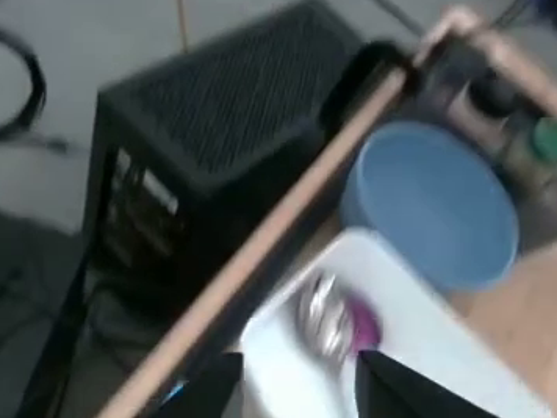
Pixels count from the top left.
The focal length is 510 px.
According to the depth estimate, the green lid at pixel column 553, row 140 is 42 cm from the camera.
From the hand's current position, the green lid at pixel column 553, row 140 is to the right.
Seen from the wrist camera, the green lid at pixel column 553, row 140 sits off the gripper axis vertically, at 2 cm up.
